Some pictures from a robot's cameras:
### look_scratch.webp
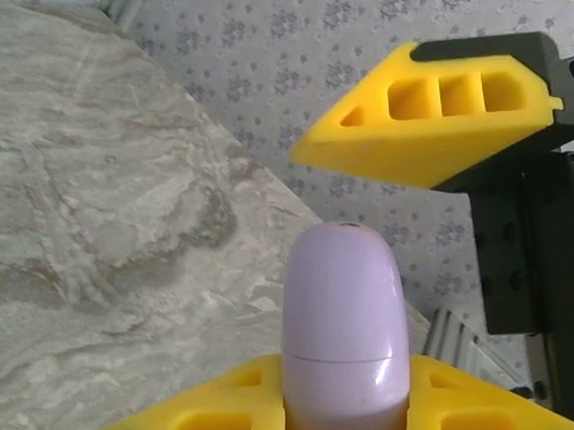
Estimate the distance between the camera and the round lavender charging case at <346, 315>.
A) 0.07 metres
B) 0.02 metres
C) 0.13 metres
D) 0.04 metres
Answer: A) 0.07 metres
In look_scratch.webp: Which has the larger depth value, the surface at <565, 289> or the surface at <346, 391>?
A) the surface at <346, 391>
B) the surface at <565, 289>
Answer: B) the surface at <565, 289>
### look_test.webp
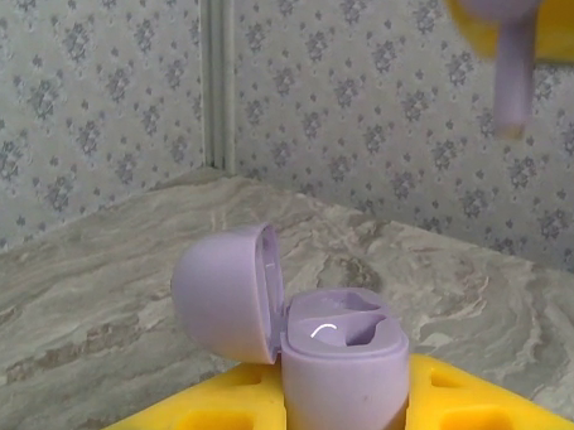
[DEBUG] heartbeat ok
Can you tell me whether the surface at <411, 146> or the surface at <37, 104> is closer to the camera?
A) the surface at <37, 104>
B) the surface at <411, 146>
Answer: A) the surface at <37, 104>
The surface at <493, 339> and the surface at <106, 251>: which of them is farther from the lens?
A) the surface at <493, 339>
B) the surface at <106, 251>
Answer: B) the surface at <106, 251>
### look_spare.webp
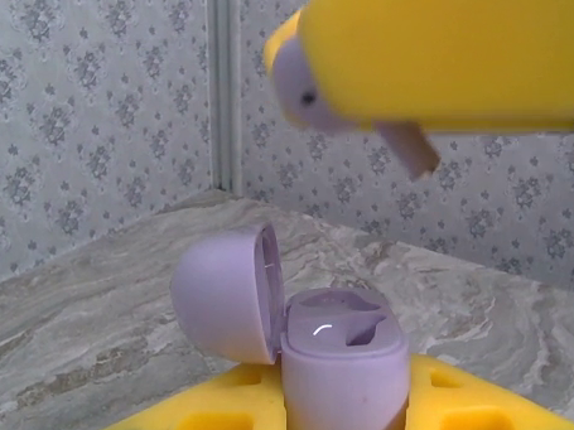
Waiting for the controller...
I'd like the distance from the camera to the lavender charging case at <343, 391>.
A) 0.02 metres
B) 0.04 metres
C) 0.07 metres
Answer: C) 0.07 metres
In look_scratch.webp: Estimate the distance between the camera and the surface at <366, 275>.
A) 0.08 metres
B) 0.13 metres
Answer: A) 0.08 metres
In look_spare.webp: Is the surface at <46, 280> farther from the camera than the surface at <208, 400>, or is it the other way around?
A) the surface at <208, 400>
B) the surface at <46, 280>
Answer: B) the surface at <46, 280>
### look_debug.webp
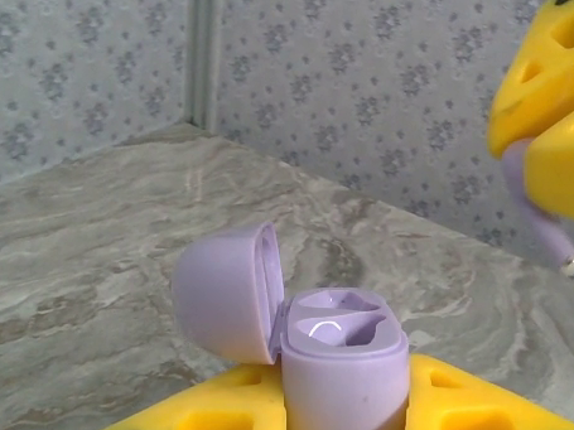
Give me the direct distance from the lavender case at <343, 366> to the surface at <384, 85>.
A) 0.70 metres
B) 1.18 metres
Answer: A) 0.70 metres
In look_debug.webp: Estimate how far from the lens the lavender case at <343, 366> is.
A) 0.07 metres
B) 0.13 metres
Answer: A) 0.07 metres
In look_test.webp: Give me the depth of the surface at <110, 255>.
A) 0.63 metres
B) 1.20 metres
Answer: A) 0.63 metres
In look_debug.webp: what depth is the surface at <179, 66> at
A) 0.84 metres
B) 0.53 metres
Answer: A) 0.84 metres
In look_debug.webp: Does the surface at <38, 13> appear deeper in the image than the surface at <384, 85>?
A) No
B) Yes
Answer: A) No
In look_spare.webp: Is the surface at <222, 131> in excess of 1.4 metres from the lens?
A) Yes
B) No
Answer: B) No
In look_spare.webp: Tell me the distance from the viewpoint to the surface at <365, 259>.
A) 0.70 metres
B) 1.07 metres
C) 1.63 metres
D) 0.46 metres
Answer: A) 0.70 metres
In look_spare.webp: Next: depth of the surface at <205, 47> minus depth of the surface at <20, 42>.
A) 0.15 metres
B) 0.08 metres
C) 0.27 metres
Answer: C) 0.27 metres
